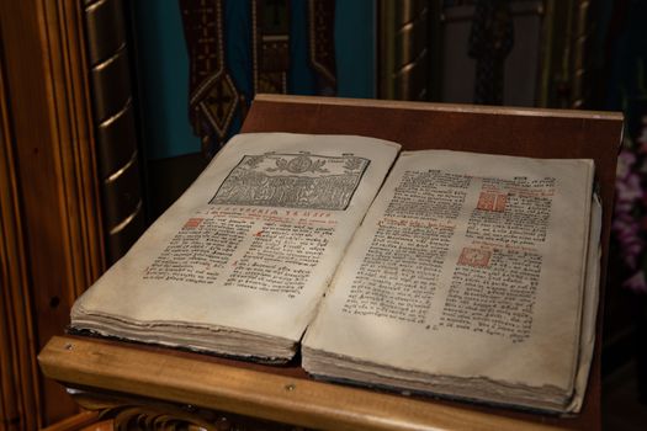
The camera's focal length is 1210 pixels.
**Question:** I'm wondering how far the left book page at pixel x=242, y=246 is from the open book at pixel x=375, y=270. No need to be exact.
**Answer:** 12 cm

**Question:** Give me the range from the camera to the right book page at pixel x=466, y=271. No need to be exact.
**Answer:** 97 cm

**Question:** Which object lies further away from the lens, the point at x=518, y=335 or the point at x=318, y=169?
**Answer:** the point at x=318, y=169

